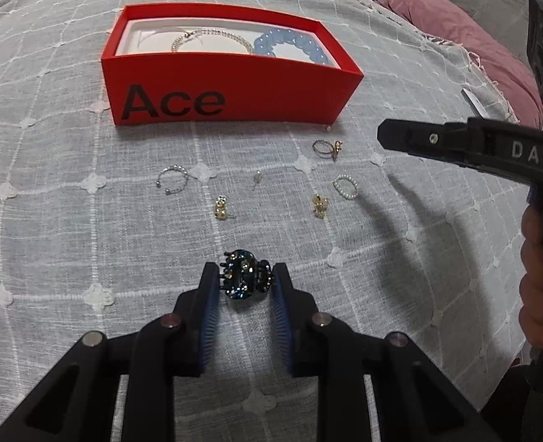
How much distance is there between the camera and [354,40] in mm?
317

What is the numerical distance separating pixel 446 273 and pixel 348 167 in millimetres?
126

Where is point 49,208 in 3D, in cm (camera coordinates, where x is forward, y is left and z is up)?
(11.4, 13.4, 0.5)

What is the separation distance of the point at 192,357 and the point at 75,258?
0.322 feet

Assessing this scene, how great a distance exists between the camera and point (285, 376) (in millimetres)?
121

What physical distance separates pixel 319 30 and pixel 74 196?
0.244m

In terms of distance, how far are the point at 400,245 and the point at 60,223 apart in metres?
0.227

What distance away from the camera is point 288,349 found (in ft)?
0.245

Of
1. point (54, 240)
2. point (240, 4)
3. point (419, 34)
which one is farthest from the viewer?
point (419, 34)

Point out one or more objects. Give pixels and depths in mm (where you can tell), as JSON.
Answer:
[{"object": "dark blue jewelled clip", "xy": [244, 278], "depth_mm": 115}, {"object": "red box", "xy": [255, 96], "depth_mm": 162}, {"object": "silver open ring", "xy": [173, 181]}, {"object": "pink pillow", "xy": [465, 33]}, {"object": "grey checked bedspread", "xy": [44, 236], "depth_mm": 108}, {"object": "blue bead bracelet", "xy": [294, 40]}]

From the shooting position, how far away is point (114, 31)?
0.373 ft

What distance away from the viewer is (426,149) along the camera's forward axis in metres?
0.115

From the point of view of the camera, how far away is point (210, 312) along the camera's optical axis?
92 millimetres

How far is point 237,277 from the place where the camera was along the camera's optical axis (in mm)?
114

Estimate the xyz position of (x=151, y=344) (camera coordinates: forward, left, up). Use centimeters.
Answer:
(6.3, 3.4, -3.6)

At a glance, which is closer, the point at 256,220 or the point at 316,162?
the point at 256,220

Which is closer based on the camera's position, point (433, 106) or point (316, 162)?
point (316, 162)

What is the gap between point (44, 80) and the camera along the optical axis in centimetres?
14.3
